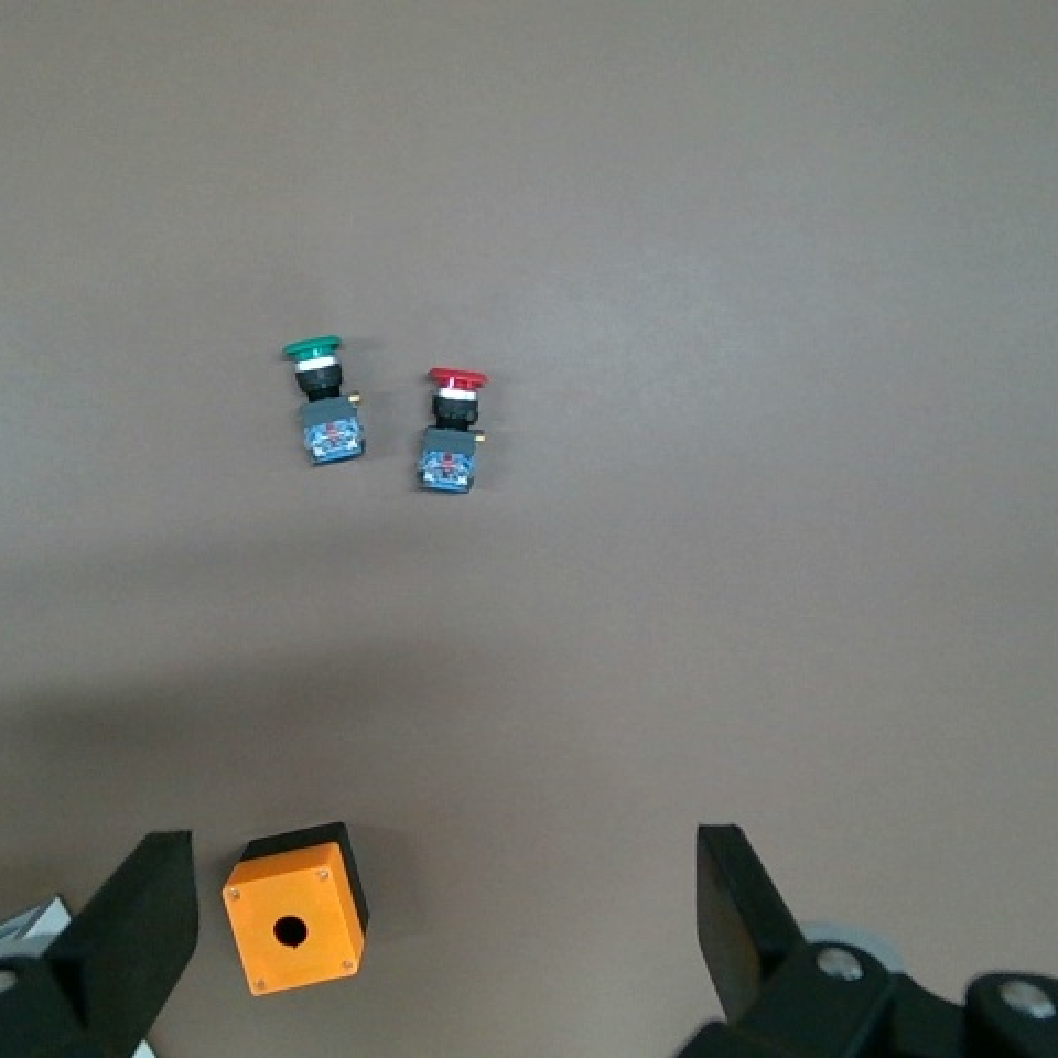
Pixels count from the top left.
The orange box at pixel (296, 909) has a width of 8 cm.
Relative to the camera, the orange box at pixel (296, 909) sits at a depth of 55 cm.
